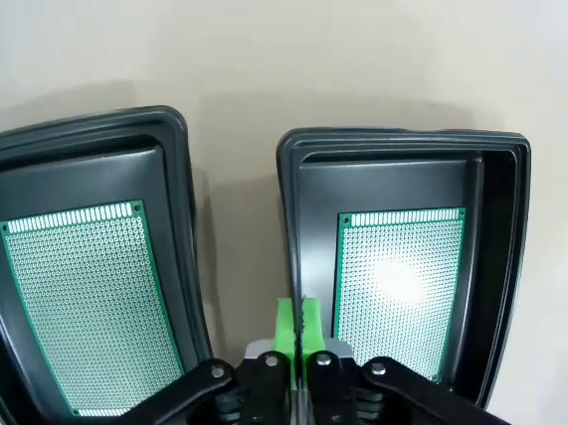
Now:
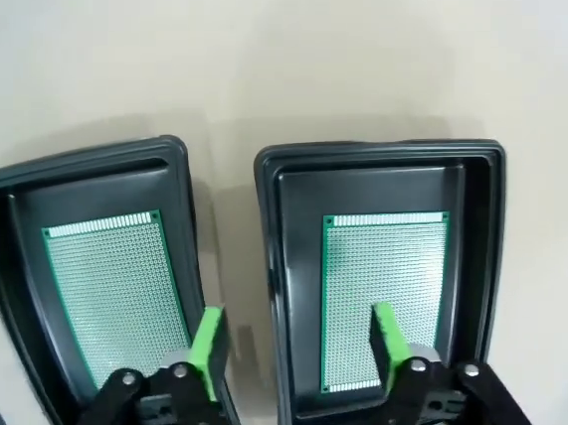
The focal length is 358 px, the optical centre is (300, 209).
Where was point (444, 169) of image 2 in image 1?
[464, 163]
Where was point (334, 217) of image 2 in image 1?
[352, 216]
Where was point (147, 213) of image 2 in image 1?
[128, 205]
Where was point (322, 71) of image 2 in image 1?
[344, 44]
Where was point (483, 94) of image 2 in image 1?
[504, 86]
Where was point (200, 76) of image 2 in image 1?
[200, 39]
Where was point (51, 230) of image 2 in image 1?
[10, 225]
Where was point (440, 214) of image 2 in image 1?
[456, 212]
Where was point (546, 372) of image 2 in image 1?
[541, 372]
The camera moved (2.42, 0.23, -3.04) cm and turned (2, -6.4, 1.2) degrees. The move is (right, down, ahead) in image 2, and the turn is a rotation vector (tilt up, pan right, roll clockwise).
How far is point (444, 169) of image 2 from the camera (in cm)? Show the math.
Match in image 1: (464, 163)
Lens distortion: too large to triangulate
Depth ≈ 19.7 cm
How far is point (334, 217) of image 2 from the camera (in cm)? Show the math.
Match in image 1: (352, 216)
Lens distortion: small
Without the rotation = (352, 216) rotated by (-2, 6.4, -1.2) degrees = (394, 227)
Disparity in x = 394 − 334 = 60 px
Pixels from centre = 394 − 300 = 94 px
Depth = (focal length × move right − pixels from centre × move ahead) / disparity = (358 × 2.42 − 94 × (-3.04)) / 60 = (866.36 − (-285.76)) / 60 = 1152.12 / 60 = 19.2 cm
